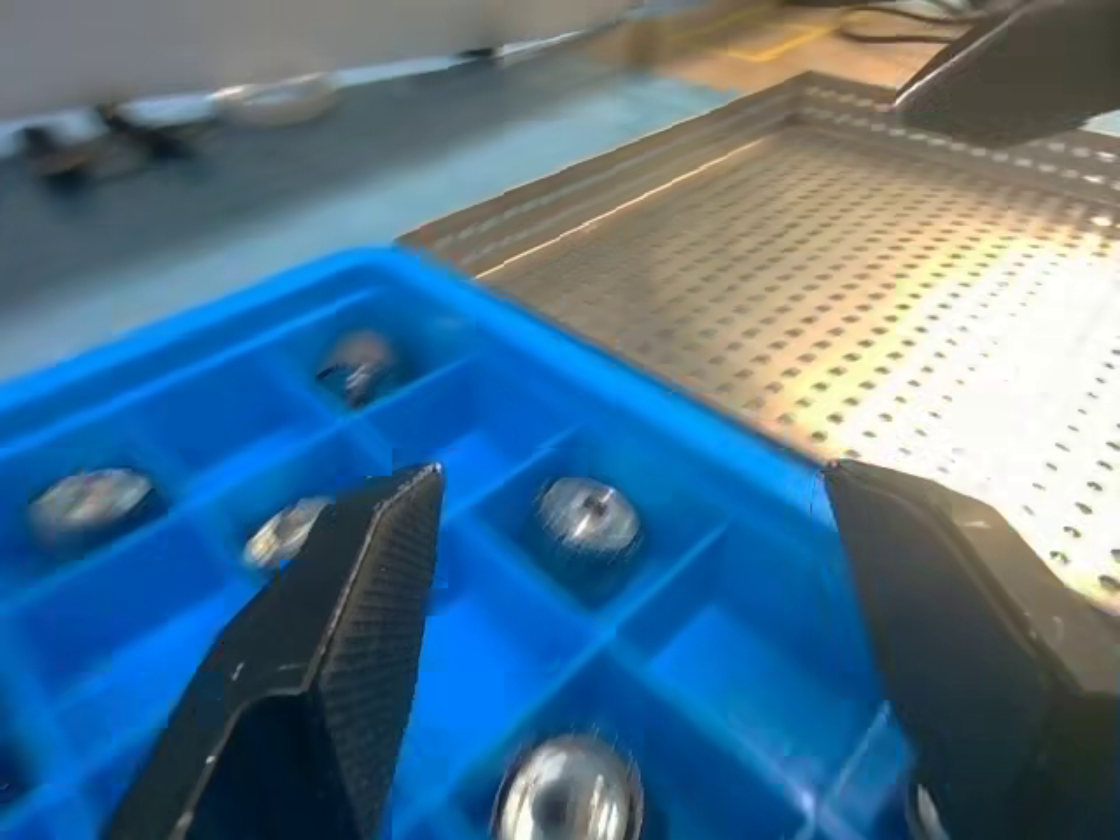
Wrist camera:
For the roller, the width is 31 mm.
The z-distance from the camera to the roller is 205 mm.
